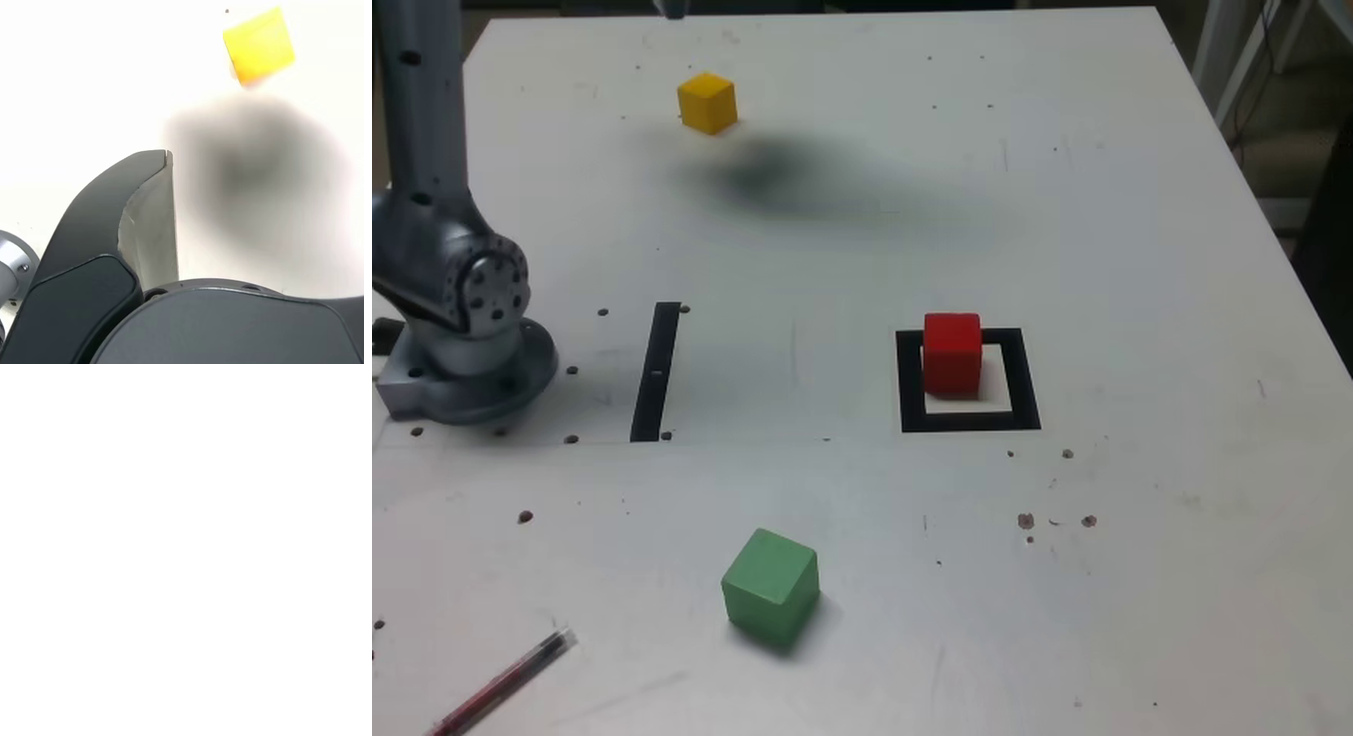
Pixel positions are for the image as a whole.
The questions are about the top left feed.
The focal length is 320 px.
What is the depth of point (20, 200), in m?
0.36
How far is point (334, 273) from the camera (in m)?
0.33
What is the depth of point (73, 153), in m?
0.32
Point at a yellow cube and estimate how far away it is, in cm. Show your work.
Pixel: (258, 46)
Edge pixels: (231, 59), (288, 34)
Span in the image = √((288 − 231)² + (59 − 34)²) = 62 px
Physical span ≈ 4.4 cm
Depth = focal length × physical span / span in the image = 320 × 4.4 / 62 = 22.7 cm
